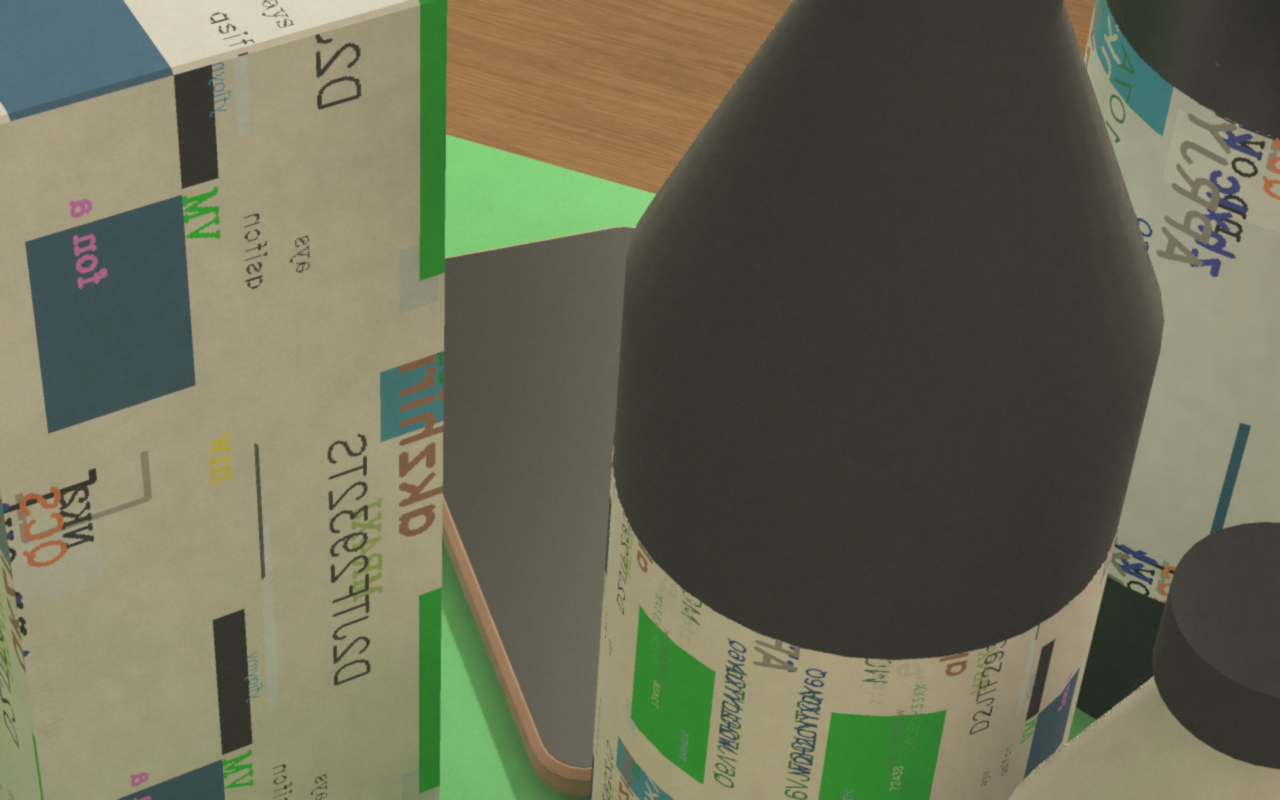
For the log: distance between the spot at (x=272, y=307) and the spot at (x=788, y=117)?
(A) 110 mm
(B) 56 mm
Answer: (A)
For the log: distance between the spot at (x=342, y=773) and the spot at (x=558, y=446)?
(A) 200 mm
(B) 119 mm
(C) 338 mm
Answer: (B)
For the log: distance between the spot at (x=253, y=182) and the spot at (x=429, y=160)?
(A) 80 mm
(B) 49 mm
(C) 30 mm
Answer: (C)
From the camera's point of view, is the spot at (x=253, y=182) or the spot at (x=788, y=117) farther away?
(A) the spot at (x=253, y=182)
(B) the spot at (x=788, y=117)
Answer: (A)
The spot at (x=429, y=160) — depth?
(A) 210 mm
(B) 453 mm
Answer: (B)
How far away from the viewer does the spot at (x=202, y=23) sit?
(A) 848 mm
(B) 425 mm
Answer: (B)
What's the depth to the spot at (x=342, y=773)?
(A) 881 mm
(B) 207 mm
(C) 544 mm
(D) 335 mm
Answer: (C)
